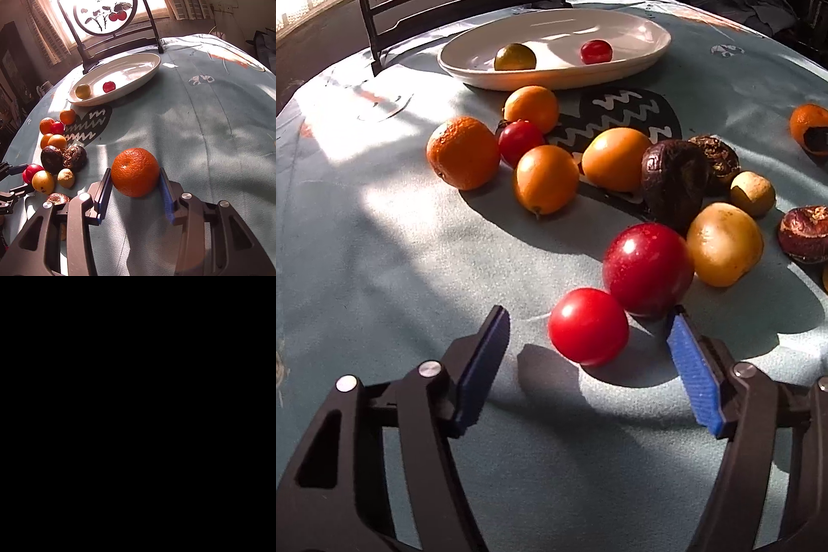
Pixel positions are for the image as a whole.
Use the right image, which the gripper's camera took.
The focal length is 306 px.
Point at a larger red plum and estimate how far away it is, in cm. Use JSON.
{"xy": [647, 267], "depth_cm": 11.3}
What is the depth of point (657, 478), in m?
0.09
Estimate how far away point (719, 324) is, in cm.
12.8
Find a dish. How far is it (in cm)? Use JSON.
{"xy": [637, 60], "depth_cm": 22.5}
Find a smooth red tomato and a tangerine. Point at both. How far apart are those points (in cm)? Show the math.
Smooth red tomato: pixel (588, 326), depth ≈ 10.7 cm
Tangerine: pixel (813, 120), depth ≈ 17.5 cm
Gap in the image plane ≈ 21.0 cm
Depth gap = 17.5 - 10.7 = 6.8 cm
Straight-line distance = √(gap in the image plane² + depth gap²) = √(21.0² + 6.8²) = 22.1 cm
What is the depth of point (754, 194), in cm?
15.3
